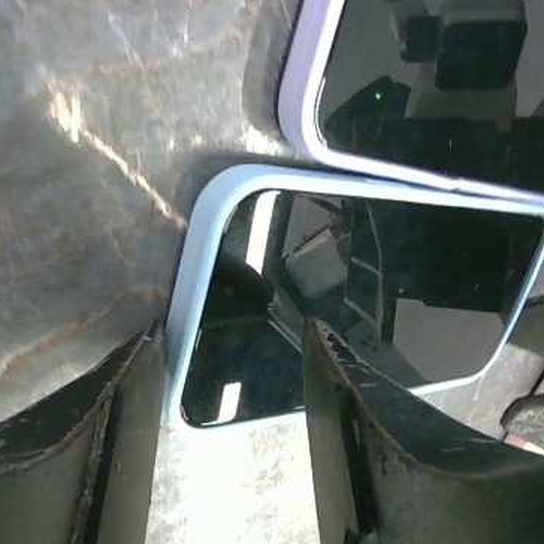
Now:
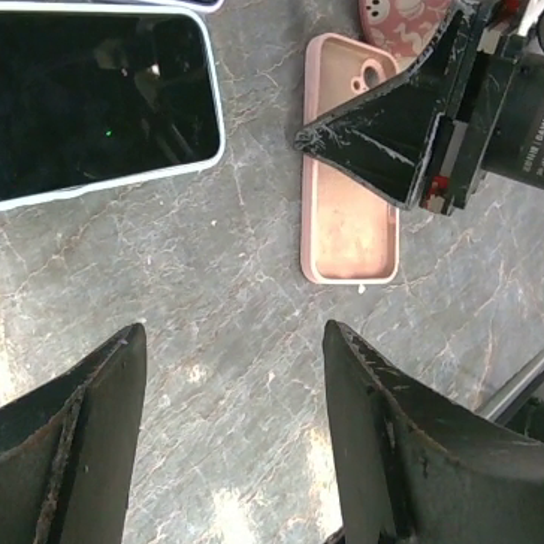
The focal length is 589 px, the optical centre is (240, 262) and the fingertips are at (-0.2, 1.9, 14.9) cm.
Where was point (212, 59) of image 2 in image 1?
[540, 267]
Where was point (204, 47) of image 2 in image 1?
[538, 254]
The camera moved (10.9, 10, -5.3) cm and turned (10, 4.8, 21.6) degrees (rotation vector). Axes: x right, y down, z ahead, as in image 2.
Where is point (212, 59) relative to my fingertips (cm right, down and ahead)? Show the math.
Same point in image 1: (540, 267)
Lens distortion: small
Without the rotation = (540, 267) rotated by (-10, -4.8, -21.6) degrees = (482, 268)
Shift in x = 482 − 212 = 270 px
Pixels from centre = 482 − 240 = 242 px
Depth = (focal length × move right − pixels from centre × move ahead) ÷ shift = (589 × 10.9 − 242 × (-5.3)) ÷ 270 = (6420.1 − (-1282.6)) ÷ 270 = 7702.7 ÷ 270 = 28.5 cm
Right of the camera = (x − centre x) × depth ÷ focal length = (212 − 240) × 28.5 ÷ 589 = -1.4 cm
Down from the camera = (y − centre y) × depth ÷ focal length = (59 − 262) × 28.5 ÷ 589 = -9.8 cm
From the fingertips = (right, down, depth) − fingertips = (-1.4, -9.8, 28.5) − (-0.2, 1.9, 14.9) = (-1.2, -11.7, 13.6) cm
Between the fingers? no
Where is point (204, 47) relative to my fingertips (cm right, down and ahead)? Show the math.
Same point in image 1: (538, 254)
Lens distortion: small
Without the rotation = (538, 254) rotated by (-10, -4.8, -21.6) degrees = (475, 257)
Shift in x = 475 − 204 = 271 px
Pixels from centre = 475 − 240 = 235 px
Depth = (focal length × move right − pixels from centre × move ahead) ÷ shift = (589 × 10.9 − 235 × (-5.3)) ÷ 271 = (6420.1 − (-1245.5)) ÷ 271 = 7665.6 ÷ 271 = 28.3 cm
Right of the camera = (x − centre x) × depth ÷ focal length = (204 − 240) × 28.3 ÷ 589 = -1.7 cm
Down from the camera = (y − centre y) × depth ÷ focal length = (47 − 262) × 28.3 ÷ 589 = -10.3 cm
From the fingertips = (right, down, depth) − fingertips = (-1.7, -10.3, 28.3) − (-0.2, 1.9, 14.9) = (-1.5, -12.2, 13.4) cm
Between the fingers? no
